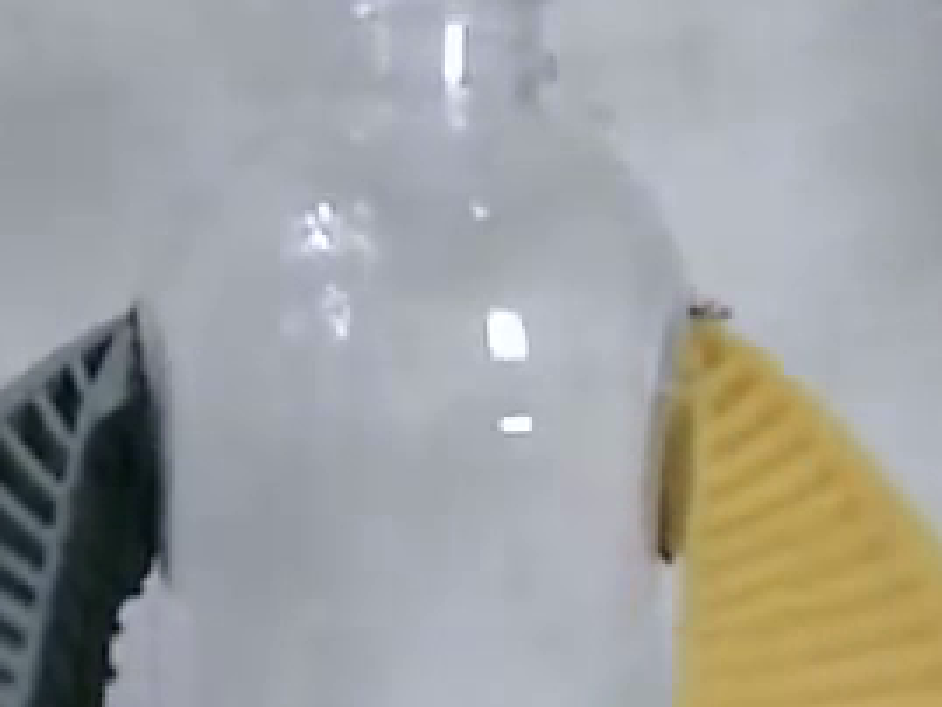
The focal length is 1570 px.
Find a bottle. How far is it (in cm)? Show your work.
Location: (418, 313)
Opposite edges: (166, 428), (656, 428)
Size in pixels = 656 - 166 = 490 px
Real size ≈ 3.6 cm
Distance = focal length * real size / size in pixels = 1570 * 3.6 / 490 = 11.5 cm
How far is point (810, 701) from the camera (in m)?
0.091
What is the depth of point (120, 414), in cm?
11.5
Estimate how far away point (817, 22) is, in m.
0.162
